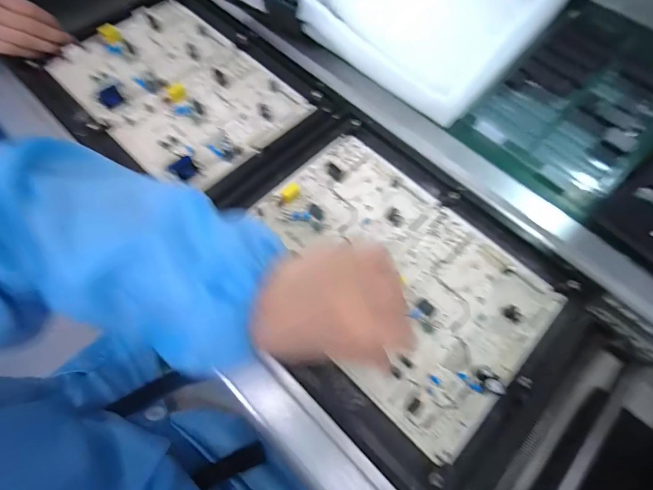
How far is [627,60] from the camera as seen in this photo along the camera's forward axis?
42.0 centimetres

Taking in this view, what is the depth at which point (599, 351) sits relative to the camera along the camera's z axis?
0.405 m

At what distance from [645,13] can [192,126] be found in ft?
1.933

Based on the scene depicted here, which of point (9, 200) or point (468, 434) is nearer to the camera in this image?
point (9, 200)

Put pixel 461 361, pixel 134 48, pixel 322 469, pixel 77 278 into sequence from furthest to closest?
pixel 134 48 → pixel 461 361 → pixel 322 469 → pixel 77 278

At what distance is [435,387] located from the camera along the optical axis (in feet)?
1.009

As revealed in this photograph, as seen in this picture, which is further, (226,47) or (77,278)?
(226,47)

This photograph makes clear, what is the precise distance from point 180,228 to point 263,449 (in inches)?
12.22

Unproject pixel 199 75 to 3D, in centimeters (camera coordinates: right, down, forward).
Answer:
(-16.3, -21.8, 45.3)

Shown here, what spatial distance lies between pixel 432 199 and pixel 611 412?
0.288 meters

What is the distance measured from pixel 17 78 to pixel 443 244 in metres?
0.557

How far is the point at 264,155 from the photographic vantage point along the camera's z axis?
0.400 m

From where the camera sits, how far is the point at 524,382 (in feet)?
0.987

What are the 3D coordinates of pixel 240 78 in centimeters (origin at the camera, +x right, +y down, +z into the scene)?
(-11.1, -21.4, 45.2)

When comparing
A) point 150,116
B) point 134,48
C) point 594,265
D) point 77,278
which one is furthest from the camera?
point 134,48

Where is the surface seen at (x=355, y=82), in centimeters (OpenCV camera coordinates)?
(3.6, -20.3, 44.0)

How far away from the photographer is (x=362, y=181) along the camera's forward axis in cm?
39.6

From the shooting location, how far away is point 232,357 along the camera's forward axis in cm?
22.4

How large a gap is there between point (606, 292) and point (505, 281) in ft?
0.330

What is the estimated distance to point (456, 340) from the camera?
1.069 feet

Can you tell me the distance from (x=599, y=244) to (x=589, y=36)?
265mm

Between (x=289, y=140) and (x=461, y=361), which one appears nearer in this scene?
(x=461, y=361)

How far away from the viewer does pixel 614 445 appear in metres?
0.378
